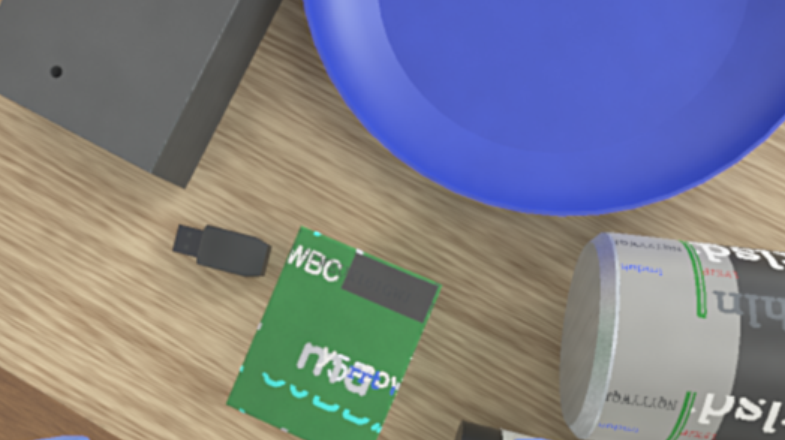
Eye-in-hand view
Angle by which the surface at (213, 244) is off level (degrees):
0
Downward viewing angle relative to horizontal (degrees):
83
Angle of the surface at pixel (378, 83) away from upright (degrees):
58
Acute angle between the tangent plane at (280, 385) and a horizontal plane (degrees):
0
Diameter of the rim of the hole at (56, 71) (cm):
0.5
